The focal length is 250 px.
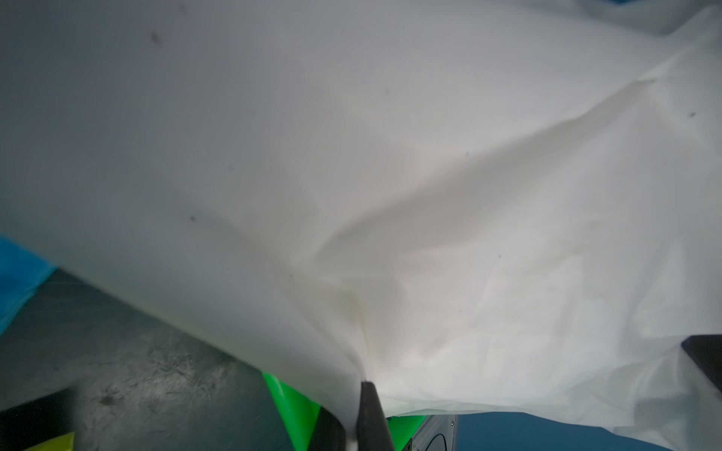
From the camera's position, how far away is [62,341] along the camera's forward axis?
0.439ft

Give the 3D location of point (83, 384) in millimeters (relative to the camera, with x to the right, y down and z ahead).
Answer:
(-155, 81, 142)

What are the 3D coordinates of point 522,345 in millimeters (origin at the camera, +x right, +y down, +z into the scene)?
(71, 46, 109)

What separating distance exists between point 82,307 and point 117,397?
0.059m

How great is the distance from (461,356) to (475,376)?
0.010m

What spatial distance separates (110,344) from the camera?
0.147 meters

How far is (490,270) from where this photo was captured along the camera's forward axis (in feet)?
0.328

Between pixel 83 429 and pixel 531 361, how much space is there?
0.800ft

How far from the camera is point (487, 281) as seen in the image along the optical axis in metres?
0.101

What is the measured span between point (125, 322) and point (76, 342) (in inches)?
0.81

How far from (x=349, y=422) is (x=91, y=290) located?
16.2 cm

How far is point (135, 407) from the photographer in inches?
6.35

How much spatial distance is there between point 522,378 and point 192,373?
20.6 cm

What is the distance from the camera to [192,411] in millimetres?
186

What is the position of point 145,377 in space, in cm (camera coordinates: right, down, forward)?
(-13.6, 8.7, 16.2)

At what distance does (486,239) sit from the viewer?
95mm

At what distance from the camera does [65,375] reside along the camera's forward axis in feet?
0.448

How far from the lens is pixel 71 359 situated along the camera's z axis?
137 millimetres
